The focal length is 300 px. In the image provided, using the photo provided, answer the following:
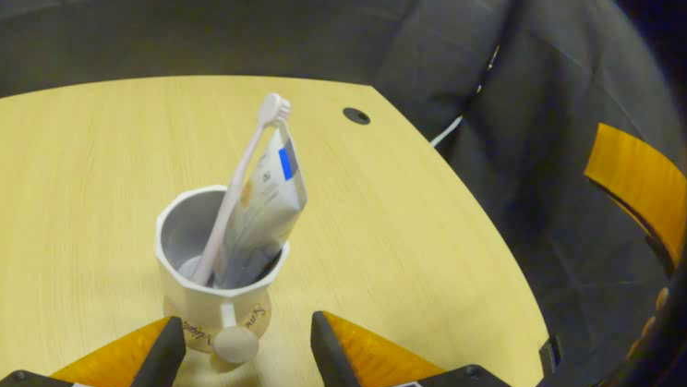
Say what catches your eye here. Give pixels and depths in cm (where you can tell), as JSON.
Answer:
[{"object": "white toothpaste tube", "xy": [268, 206]}, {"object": "white cup", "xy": [211, 296]}, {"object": "wooden desktop", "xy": [28, 229], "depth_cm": 15.9}]

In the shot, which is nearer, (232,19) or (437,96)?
(232,19)

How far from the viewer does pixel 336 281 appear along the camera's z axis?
0.947 ft

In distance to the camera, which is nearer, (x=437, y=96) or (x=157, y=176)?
(x=157, y=176)

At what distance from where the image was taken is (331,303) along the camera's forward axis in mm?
269

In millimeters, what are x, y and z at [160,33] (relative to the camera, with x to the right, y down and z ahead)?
(-272, -308, 348)

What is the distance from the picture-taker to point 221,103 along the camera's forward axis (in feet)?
1.31

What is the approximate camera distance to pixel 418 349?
0.28 metres

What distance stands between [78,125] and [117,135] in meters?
0.08

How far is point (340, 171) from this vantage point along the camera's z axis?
402 millimetres

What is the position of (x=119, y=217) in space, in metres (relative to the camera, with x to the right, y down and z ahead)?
(-0.208, 0.026, 0.219)

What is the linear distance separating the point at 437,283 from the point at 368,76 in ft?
1.57

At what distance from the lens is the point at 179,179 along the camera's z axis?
0.28 metres

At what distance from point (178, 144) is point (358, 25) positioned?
43.5 centimetres

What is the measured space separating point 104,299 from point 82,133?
25.9cm

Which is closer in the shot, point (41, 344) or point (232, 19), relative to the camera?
point (41, 344)

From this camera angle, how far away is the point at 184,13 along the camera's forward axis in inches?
13.33

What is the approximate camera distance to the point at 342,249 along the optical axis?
12.51 inches
